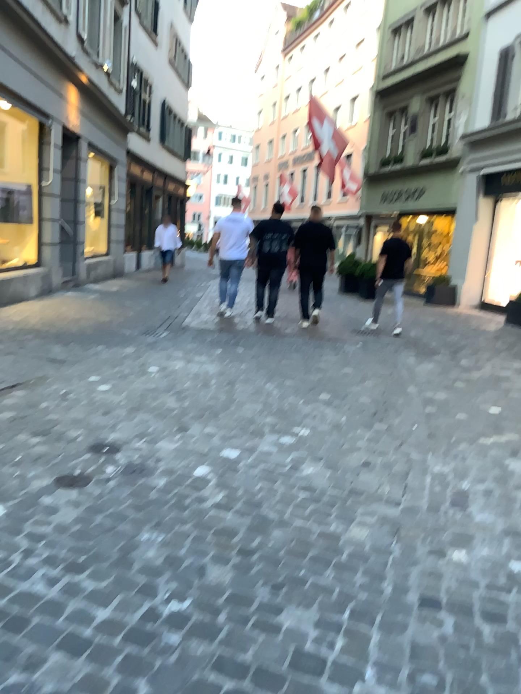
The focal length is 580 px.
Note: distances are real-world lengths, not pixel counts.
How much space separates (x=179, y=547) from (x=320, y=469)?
1.16m

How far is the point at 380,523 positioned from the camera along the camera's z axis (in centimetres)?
264

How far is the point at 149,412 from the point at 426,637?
2.46 meters

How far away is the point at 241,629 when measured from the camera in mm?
1817

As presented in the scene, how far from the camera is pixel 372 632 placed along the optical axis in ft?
6.14

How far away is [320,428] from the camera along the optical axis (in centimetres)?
395

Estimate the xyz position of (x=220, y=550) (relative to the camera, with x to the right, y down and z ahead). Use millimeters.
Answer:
(-156, 829, 2275)

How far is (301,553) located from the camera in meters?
2.32

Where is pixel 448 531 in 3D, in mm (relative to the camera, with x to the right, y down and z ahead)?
(846, 864, 2605)

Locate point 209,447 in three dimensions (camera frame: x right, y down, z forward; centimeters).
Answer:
(-29, 63, 338)

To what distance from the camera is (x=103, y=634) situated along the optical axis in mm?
1733

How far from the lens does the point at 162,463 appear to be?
10.0 feet

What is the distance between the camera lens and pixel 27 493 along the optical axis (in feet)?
8.46

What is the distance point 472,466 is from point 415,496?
2.16 ft

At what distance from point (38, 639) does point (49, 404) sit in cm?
240

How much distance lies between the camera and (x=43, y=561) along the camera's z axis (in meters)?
2.08

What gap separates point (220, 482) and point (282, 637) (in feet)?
3.81
